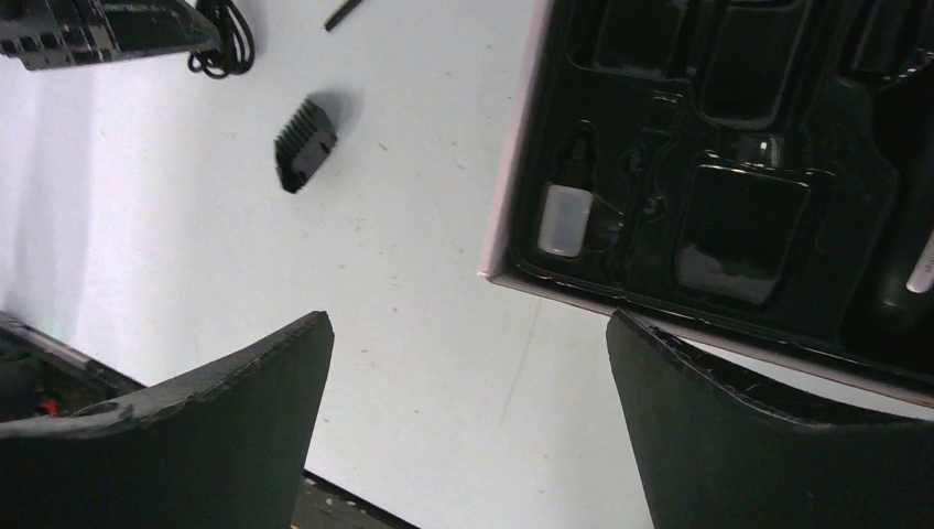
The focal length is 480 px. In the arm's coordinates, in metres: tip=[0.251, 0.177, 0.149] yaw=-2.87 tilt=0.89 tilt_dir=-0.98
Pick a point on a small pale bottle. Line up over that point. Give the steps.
Small pale bottle: pixel (562, 218)
Spot straight below the gripper: (527, 295)
Error right in the picture ≈ 0.014 m
Error up in the picture ≈ 0.036 m
Picture right, in the arm's axes = (cos(yaw), sin(yaw)) = (cos(-2.87), sin(-2.87)) = (-0.963, -0.268)
Picture up, in the arm's axes = (-sin(yaw), cos(yaw)) = (0.268, -0.963)
Move = error right · picture right + error up · picture up = 0.014 · (-0.963, -0.268) + 0.036 · (0.268, -0.963) = (-0.004, -0.038) m
Target = tip + move = (0.251, 0.177) + (-0.004, -0.038) = (0.247, 0.139) m
Length of the move = √((-0.004)² + (-0.038)²) = 0.038 m
Lined up already (within 0.02 m)? 0.038 ≥ 0.02, so no
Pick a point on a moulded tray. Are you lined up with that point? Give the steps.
Moulded tray: pixel (771, 143)
Spot straight below the gripper: (527, 295)
Error right in the picture ≈ 0.098 m
Error up in the picture ≈ 0.065 m
Picture right, in the arm's axes = (cos(yaw), sin(yaw)) = (cos(-2.87), sin(-2.87)) = (-0.963, -0.268)
Picture up, in the arm's axes = (-sin(yaw), cos(yaw)) = (0.268, -0.963)
Move = error right · picture right + error up · picture up = 0.098 · (-0.963, -0.268) + 0.065 · (0.268, -0.963) = (-0.077, -0.089) m
Target = tip + move = (0.251, 0.177) + (-0.077, -0.089) = (0.174, 0.088) m
Length of the move = √((-0.077)² + (-0.089)²) = 0.118 m
Lined up (within 0.02 m)? 0.118 ≥ 0.02, so no
